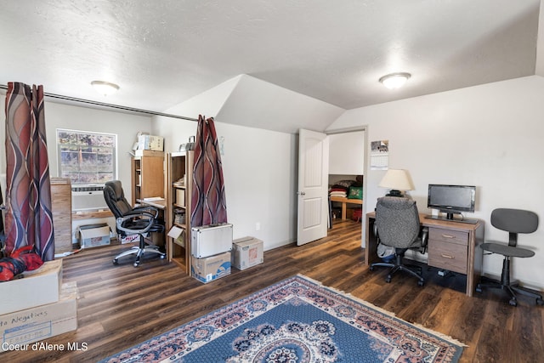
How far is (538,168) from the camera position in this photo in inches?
108

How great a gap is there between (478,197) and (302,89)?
261cm

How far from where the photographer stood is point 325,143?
4.71 m

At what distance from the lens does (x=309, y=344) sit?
186 cm

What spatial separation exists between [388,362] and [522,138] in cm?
289

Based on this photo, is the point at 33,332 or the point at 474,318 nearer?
the point at 33,332

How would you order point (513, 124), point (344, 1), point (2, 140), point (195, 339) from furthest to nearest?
point (2, 140)
point (513, 124)
point (195, 339)
point (344, 1)

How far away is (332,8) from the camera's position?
1.67 meters

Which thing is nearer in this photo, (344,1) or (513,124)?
(344,1)

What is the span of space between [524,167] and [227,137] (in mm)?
3562

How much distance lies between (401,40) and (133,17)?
207 cm

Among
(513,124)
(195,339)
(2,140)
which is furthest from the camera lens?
(2,140)

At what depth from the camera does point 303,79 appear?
2977 millimetres

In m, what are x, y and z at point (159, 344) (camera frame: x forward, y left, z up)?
(1.84, 0.83, -1.20)

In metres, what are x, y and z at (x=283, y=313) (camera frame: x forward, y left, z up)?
(2.26, -0.10, -1.19)

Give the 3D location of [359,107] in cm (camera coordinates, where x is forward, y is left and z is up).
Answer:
(417, -147, 124)

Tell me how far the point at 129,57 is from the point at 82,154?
116 inches

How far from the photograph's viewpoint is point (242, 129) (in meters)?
3.64

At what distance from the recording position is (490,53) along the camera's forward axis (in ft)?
7.38

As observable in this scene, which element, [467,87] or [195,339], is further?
[467,87]

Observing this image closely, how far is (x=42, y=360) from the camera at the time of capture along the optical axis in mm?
1687

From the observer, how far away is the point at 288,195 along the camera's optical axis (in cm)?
439

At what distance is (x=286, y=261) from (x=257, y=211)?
878 millimetres
